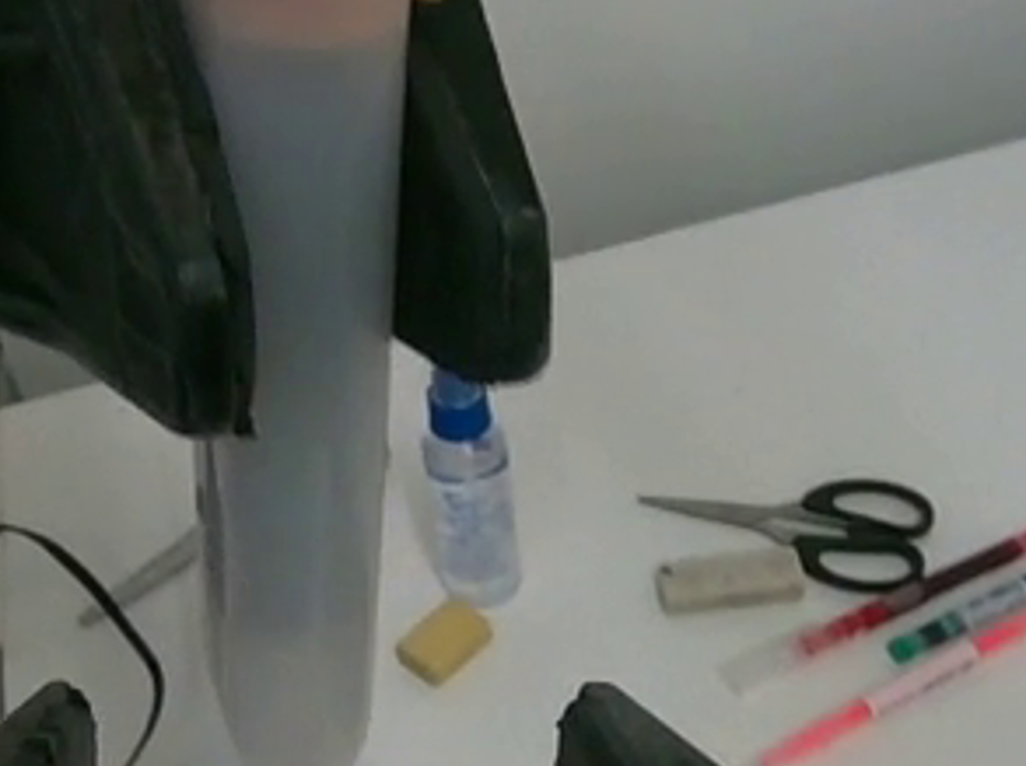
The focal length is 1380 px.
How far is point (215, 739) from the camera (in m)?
0.538
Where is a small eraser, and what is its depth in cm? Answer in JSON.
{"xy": [449, 638], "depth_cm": 53.8}
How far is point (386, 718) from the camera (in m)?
0.531
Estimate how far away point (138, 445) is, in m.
0.665
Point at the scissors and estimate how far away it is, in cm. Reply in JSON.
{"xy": [870, 522], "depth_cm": 55.1}
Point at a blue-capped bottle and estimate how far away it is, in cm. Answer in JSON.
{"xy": [463, 445], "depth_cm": 50.4}
